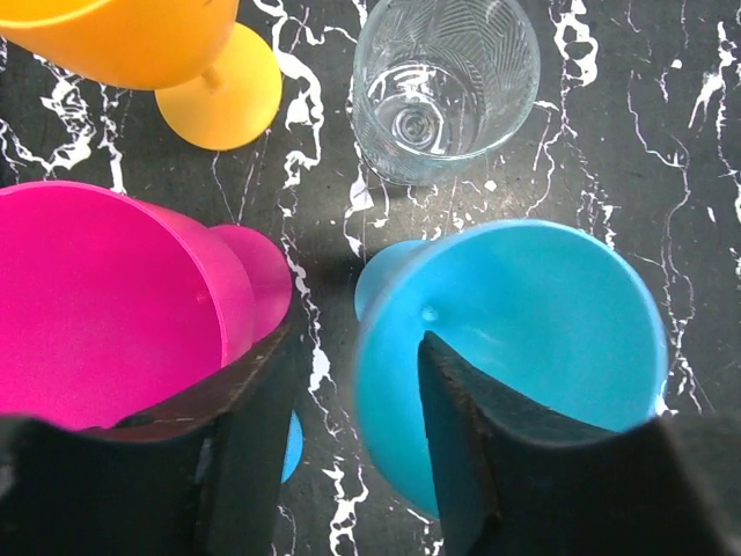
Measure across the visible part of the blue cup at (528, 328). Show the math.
Actual span ~ 7.8 cm
Endpoints: (357, 406), (639, 279)
Span in pixels = sqrt((639 - 357)**2 + (406 - 279)**2) = 309 px
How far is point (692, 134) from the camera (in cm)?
27.9
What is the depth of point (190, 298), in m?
0.21
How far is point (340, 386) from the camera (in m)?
0.29
